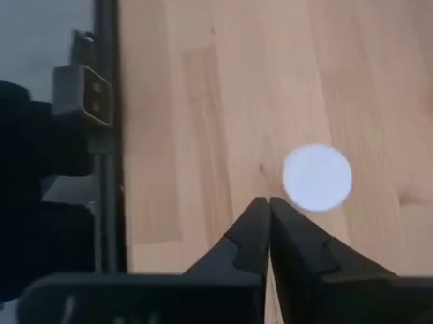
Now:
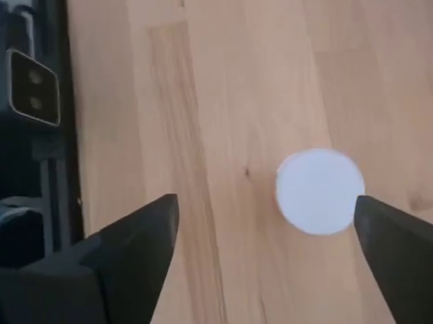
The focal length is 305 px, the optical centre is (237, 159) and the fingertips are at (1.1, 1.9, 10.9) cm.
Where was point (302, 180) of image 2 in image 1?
[303, 168]
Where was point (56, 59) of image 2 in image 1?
[110, 73]
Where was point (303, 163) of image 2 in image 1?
[304, 156]
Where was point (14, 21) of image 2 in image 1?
[83, 44]
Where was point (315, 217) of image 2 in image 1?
[312, 197]
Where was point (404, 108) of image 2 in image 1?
[396, 118]
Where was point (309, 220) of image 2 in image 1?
[308, 199]
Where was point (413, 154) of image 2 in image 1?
[403, 156]
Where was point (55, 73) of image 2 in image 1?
[110, 84]
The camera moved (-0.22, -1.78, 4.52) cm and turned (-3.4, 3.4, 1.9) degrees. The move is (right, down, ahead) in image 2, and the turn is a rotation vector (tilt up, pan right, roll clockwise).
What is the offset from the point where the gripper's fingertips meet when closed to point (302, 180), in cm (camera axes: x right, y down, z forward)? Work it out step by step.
Same point in image 1: (303, 168)
Lens distortion: small
With the camera's turn undone = (303, 168) rotated by (3.4, -3.4, -1.9) degrees = (284, 148)
Shift in y = 148 − 180 = -32 px
Pixels from centre = 148 − 159 = -11 px
Depth = (focal length × move down − pixels from centre × move ahead) / shift = (305 × (-1.78) − (-11) × 4.52) / (-32) = (-542.9 − (-49.72)) / (-32) = -493.18 / (-32) = 15.4 cm
Right of the camera = (x − centre x) × depth / focal length = (302 − 237) × 15.4 / 305 = 3.3 cm
Down from the camera = (y − centre y) × depth / focal length = (180 − 159) × 15.4 / 305 = 1.1 cm
From the fingertips = (right, down, depth) − fingertips = (3.3, 1.1, 15.4) − (1.1, 1.9, 10.9) = (2.2, -0.8, 4.5) cm
Between the fingers? no
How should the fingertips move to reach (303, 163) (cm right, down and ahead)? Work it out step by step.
Same point in image 1: (304, 156)
Lens distortion: small
With the camera's turn undone = (304, 156) rotated by (3.4, -3.4, -1.9) degrees = (285, 136)
Shift in y = 136 − 163 = -27 px
Pixels from centre = 136 − 159 = -23 px
Depth = (focal length × move down − pixels from centre × move ahead) / shift = (305 × (-1.78) − (-23) × 4.52) / (-27) = (-542.9 − (-103.96)) / (-27) = -438.94 / (-27) = 16.3 cm
Right of the camera = (x − centre x) × depth / focal length = (303 − 237) × 16.3 / 305 = 3.5 cm
Down from the camera = (y − centre y) × depth / focal length = (163 − 159) × 16.3 / 305 = 0.2 cm
From the fingertips = (right, down, depth) − fingertips = (3.5, 0.2, 16.3) − (1.1, 1.9, 10.9) = (2.4, -1.7, 5.4) cm
Between the fingers? no
